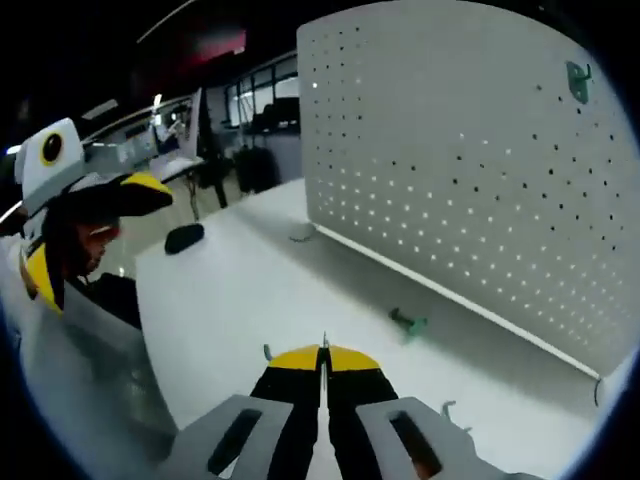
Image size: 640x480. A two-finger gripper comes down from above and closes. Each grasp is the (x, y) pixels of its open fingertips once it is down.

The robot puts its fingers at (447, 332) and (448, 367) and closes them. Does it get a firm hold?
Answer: No

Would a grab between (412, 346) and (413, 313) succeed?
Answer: Yes

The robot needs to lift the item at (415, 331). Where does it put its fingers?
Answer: [[412, 347], [417, 313]]

